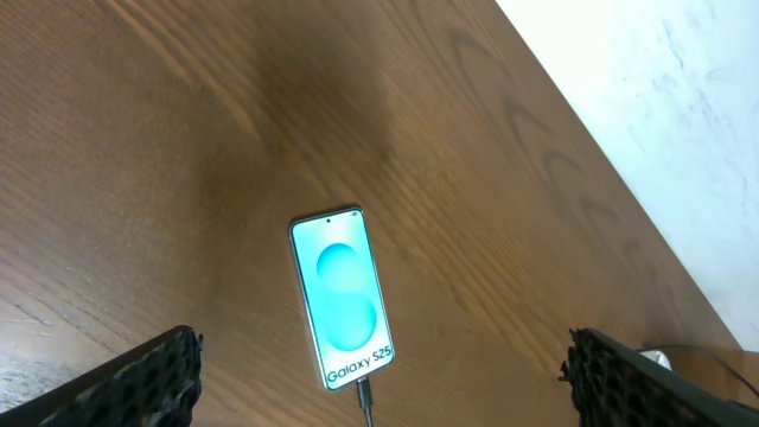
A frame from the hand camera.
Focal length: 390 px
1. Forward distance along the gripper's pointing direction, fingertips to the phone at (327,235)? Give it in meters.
0.217 m
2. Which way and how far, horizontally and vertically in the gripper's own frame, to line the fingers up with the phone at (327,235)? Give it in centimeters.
left: 4.6 cm / down: 8.9 cm
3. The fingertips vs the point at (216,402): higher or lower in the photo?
higher
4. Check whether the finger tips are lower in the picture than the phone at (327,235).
yes
